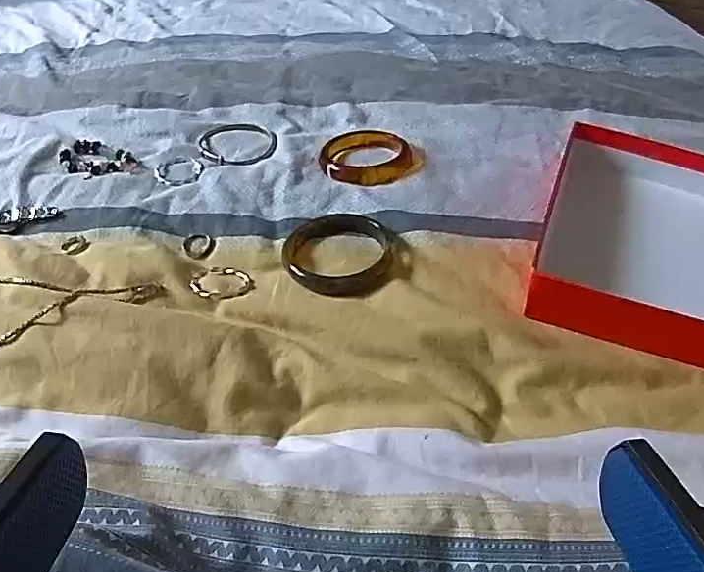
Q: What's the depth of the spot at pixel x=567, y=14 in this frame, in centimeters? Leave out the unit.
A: 87.7
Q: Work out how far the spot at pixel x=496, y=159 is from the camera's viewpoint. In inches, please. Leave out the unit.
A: 19.4
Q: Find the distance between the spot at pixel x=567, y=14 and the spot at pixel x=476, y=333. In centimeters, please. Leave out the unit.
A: 76.2
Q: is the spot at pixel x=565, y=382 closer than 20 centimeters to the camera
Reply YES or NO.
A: NO
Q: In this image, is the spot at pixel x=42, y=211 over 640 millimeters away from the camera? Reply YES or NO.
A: NO
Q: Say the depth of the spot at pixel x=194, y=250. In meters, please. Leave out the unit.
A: 0.413
